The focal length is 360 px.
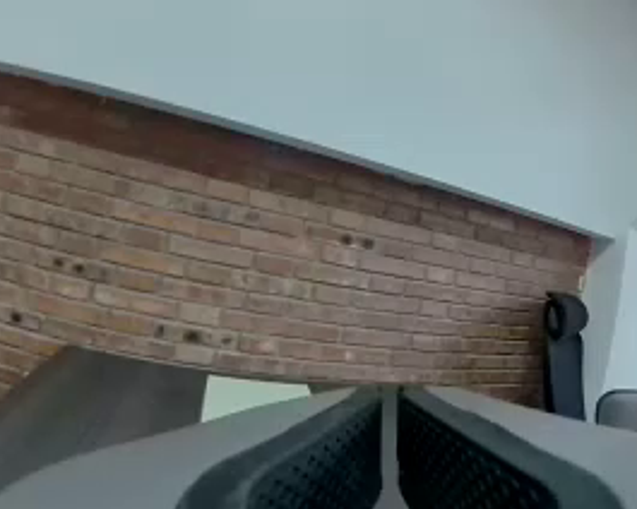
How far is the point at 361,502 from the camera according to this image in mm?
99

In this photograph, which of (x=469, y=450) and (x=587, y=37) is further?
(x=587, y=37)

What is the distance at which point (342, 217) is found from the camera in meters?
1.096

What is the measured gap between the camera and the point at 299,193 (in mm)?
1061

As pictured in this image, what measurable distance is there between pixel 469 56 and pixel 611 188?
86.3cm

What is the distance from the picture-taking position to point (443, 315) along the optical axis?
1.198 meters

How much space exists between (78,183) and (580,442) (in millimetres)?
1140

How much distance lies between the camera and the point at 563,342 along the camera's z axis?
1.096m

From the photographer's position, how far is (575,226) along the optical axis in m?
1.175

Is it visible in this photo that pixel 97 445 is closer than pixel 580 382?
Yes

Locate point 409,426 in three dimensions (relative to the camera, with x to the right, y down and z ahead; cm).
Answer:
(2.6, 5.2, 10.2)

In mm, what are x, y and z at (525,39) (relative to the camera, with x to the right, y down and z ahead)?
(746, -794, 1052)

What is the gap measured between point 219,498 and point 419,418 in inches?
2.31

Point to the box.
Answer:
(256, 397)

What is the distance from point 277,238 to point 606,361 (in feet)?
4.459

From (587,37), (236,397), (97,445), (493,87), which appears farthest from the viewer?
(587,37)

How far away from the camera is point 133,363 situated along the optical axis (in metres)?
0.947

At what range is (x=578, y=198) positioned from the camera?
1.152 metres
